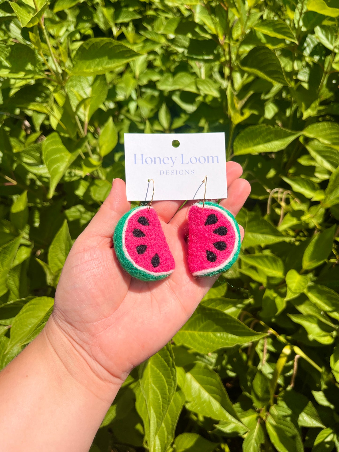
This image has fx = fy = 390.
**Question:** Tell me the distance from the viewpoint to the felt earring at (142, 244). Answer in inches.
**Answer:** The felt earring at (142, 244) sits about 11.9 in away.

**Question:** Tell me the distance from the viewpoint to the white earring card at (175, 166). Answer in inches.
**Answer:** The white earring card at (175, 166) sits about 13.0 in away.

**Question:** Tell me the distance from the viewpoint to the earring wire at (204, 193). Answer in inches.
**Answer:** The earring wire at (204, 193) sits about 12.8 in away.

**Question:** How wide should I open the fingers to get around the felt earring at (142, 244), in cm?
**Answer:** About 4.0 cm, judging by the image.

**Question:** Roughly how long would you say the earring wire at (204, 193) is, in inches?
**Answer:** Around 1.2 in, longest side.

